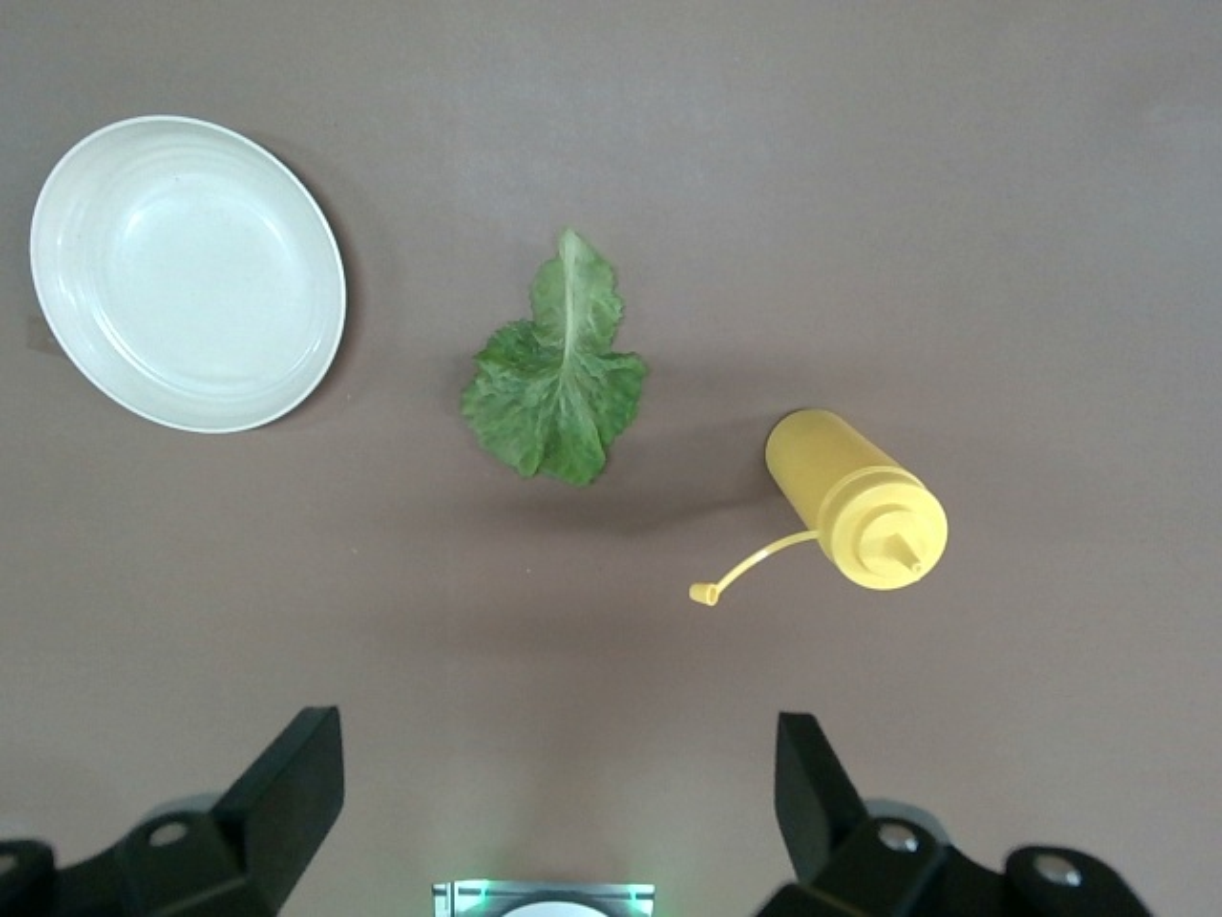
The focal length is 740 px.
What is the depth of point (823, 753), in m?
0.129
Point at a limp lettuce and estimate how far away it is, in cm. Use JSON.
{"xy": [556, 373], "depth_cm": 50.4}
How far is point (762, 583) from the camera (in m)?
0.573
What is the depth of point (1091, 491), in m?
0.556
